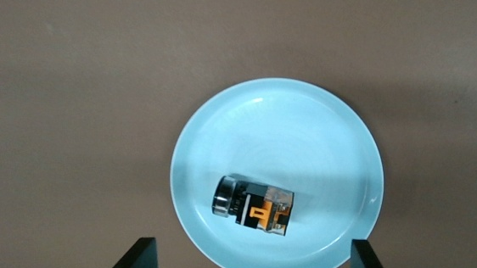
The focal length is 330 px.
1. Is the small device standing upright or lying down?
It is lying on its side.
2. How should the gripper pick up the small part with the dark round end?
Grip it gently across its sides
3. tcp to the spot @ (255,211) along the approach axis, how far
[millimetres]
107
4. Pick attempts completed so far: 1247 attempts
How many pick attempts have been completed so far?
1247 attempts
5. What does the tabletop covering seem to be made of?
Smooth brown leather or vinyl
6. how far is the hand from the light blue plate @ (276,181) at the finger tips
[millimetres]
137
